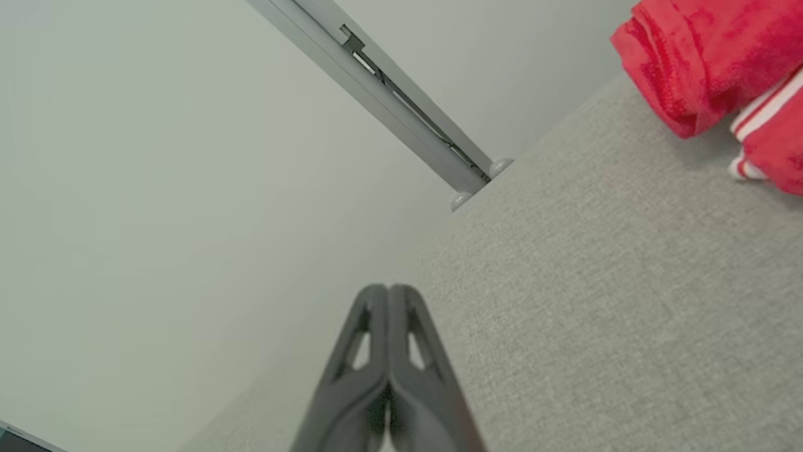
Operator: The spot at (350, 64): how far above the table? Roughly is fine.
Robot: 9 cm.
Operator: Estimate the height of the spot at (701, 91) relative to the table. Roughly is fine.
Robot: 4 cm.
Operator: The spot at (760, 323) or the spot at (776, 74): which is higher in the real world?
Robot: The spot at (776, 74).
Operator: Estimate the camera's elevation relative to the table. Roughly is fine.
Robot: 17 cm.
